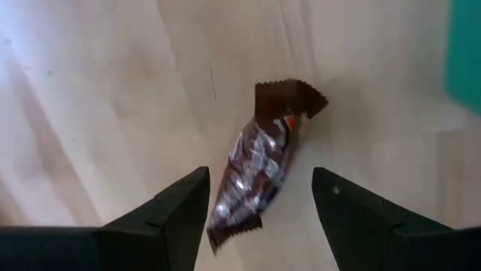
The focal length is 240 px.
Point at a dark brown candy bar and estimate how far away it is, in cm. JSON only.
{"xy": [259, 169], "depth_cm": 11.7}
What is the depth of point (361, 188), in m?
0.08
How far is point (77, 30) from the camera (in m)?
0.12
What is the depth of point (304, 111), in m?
0.13
